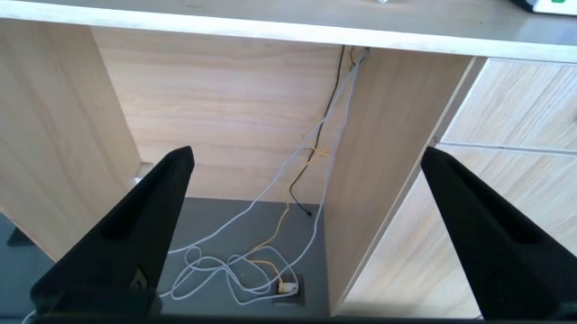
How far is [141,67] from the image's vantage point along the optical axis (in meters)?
0.909

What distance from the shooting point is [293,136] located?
3.575 ft

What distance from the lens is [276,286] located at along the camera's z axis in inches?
44.82

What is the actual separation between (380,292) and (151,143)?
93.8 cm

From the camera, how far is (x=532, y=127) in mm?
381

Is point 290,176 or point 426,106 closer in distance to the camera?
point 426,106

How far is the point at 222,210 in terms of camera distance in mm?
1333

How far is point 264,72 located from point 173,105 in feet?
1.111

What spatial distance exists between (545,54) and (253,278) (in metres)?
1.080

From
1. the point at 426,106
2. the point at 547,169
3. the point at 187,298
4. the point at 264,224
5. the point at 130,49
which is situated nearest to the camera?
the point at 547,169

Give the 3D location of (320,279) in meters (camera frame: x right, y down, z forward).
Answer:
(0.115, 0.424, 1.168)

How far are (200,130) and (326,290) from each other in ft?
2.491

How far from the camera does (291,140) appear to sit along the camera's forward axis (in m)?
1.105

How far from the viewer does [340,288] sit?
3.175 ft

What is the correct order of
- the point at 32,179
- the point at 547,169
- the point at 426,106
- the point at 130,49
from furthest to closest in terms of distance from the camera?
the point at 130,49 > the point at 32,179 > the point at 426,106 > the point at 547,169

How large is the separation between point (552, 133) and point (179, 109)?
96.2cm

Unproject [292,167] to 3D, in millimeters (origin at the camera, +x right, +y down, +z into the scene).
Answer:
(8, -8, 1207)

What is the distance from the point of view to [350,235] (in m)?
0.892

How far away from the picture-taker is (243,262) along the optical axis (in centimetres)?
119.1

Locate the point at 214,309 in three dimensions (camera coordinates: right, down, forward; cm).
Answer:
(-27.6, 50.3, 109.0)

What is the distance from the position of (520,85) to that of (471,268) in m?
0.353

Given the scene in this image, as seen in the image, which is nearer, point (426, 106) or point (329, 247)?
point (426, 106)

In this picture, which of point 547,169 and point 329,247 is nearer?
point 547,169
